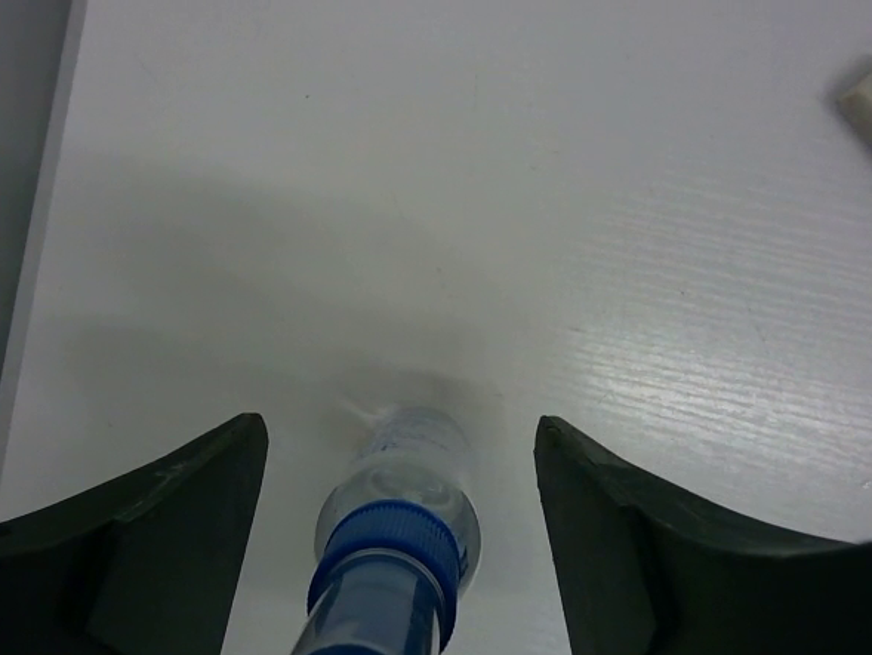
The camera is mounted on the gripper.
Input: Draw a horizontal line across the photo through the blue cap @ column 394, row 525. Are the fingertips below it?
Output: No.
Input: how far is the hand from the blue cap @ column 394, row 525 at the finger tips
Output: Around 0.056 m.
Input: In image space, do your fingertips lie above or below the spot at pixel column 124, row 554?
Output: Above.
